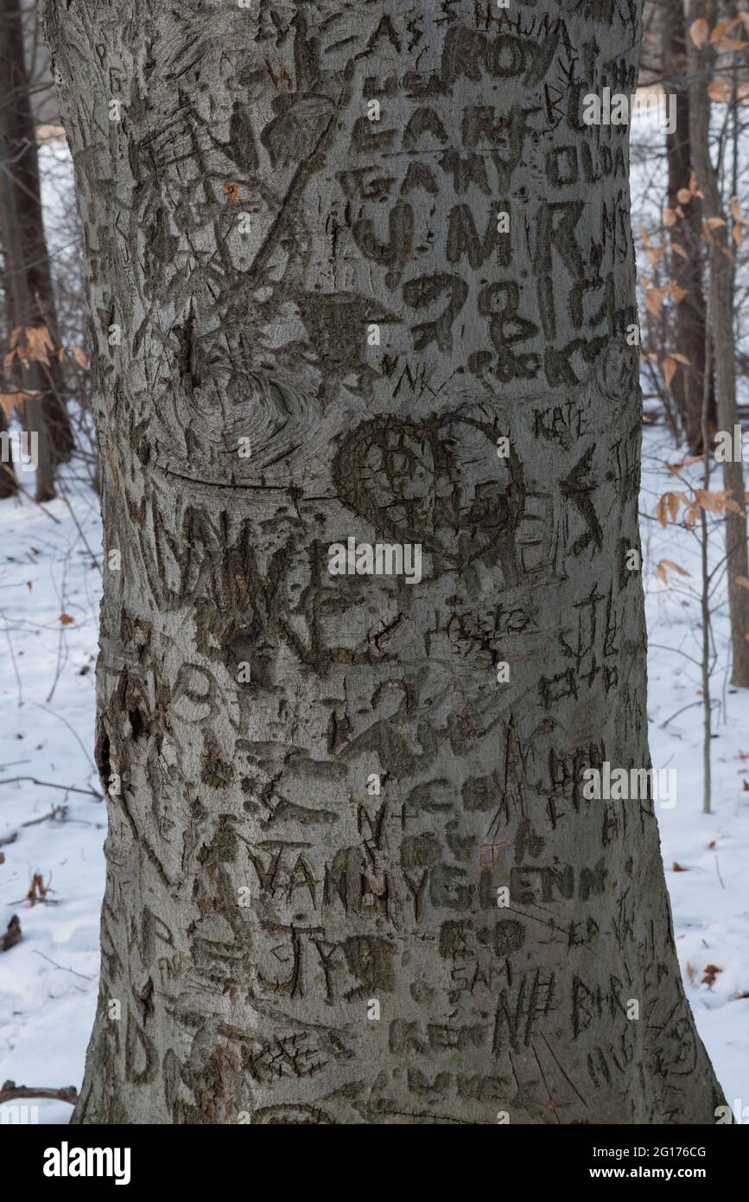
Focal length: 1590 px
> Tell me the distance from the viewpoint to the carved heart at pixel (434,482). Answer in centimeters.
155.9 centimeters
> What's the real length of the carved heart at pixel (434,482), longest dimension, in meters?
0.190 meters
